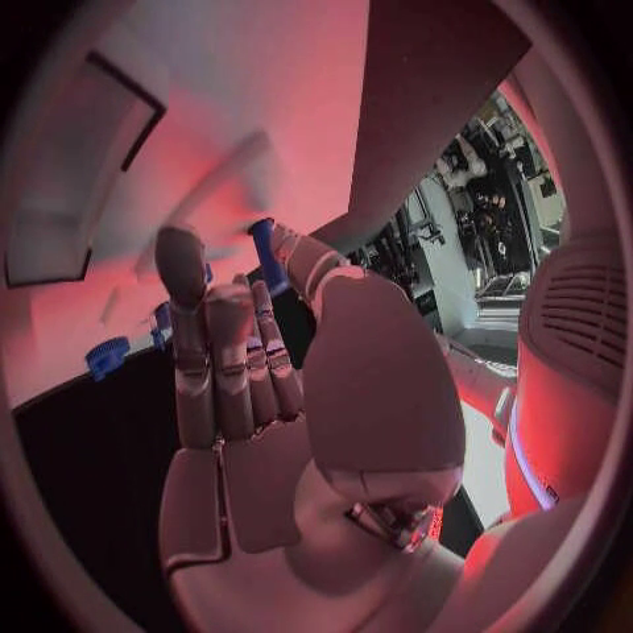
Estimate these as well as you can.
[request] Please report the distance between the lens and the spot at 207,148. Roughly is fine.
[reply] 5 centimetres
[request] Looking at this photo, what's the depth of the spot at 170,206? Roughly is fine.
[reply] 6 centimetres
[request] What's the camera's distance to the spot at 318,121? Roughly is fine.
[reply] 7 centimetres
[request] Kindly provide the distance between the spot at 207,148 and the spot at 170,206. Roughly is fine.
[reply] 3 centimetres
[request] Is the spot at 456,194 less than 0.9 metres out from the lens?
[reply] no
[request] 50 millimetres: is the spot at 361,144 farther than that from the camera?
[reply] yes
